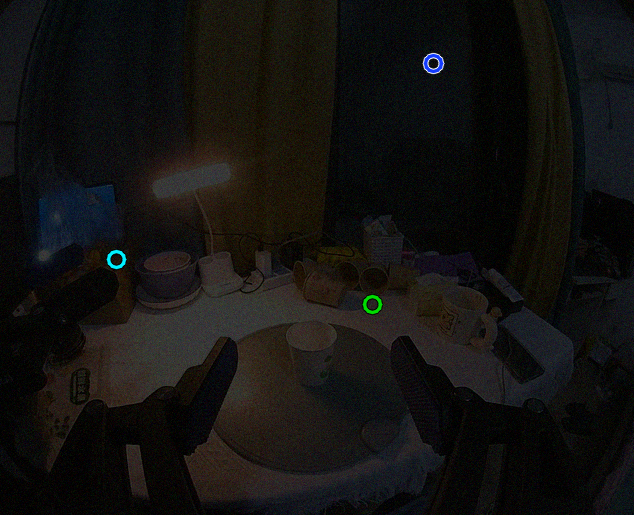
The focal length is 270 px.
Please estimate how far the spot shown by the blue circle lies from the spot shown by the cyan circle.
Approximately 129.8 cm

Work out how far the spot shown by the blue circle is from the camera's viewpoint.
Approximately 84.0 cm

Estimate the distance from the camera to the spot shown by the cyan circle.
Approximately 45.4 cm

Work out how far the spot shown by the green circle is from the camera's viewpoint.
Approximately 60.6 cm

